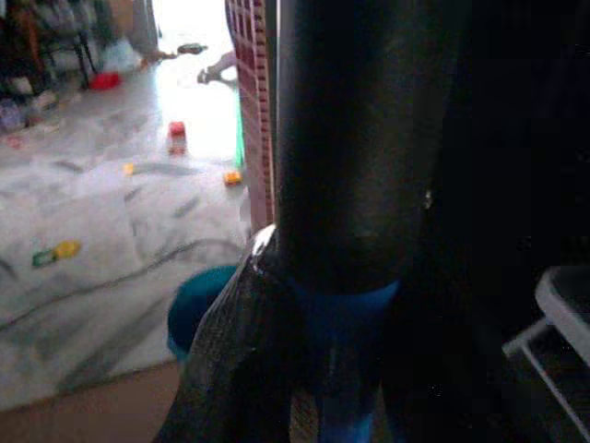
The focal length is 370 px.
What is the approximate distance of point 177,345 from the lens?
747 millimetres

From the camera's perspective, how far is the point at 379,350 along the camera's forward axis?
0.240 ft

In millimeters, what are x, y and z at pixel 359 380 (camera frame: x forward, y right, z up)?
(75, 13, -32)

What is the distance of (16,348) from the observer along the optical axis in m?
0.996

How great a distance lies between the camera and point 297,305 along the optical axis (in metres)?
0.067

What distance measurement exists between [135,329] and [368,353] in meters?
1.099

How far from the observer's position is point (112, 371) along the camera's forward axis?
93.8 cm

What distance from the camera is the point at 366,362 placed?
7.3 centimetres

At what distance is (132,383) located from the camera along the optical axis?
2.994ft

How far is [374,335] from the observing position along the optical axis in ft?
0.228

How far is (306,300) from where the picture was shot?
0.066m

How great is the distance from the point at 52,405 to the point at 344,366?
106.7 cm

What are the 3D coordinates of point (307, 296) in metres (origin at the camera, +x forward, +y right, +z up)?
(0.065, 0.002, -0.013)

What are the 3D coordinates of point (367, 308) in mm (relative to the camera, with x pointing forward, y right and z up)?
(65, 13, -15)

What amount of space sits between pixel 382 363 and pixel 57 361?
1134mm
